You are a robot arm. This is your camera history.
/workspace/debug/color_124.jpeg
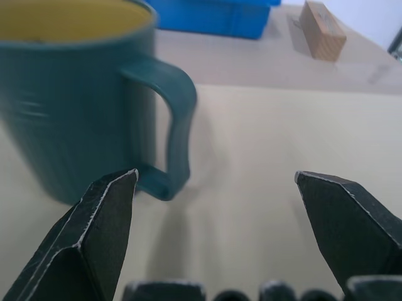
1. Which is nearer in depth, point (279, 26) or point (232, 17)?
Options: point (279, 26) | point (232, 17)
point (232, 17)
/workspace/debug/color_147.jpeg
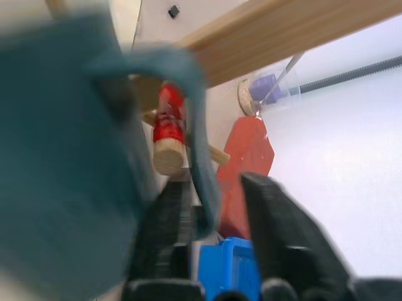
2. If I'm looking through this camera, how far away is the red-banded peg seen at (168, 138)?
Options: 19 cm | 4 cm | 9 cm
9 cm
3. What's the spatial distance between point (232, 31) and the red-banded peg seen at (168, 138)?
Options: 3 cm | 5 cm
5 cm
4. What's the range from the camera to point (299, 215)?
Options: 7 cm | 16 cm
7 cm
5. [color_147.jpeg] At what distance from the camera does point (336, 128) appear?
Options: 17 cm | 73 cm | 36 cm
73 cm
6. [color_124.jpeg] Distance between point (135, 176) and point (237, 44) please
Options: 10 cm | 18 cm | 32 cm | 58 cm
32 cm
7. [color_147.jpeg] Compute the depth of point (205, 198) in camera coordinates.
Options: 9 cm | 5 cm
9 cm
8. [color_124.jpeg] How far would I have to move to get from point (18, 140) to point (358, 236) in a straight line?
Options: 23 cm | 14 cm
14 cm
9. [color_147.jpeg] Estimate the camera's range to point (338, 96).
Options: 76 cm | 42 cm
76 cm
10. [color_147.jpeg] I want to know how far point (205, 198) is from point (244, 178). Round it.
2 cm
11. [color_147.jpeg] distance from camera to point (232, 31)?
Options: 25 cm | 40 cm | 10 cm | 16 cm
10 cm
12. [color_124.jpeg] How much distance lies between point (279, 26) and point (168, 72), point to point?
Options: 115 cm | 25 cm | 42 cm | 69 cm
42 cm
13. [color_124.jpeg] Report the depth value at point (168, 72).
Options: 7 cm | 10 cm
10 cm
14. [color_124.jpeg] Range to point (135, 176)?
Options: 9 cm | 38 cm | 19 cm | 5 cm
9 cm
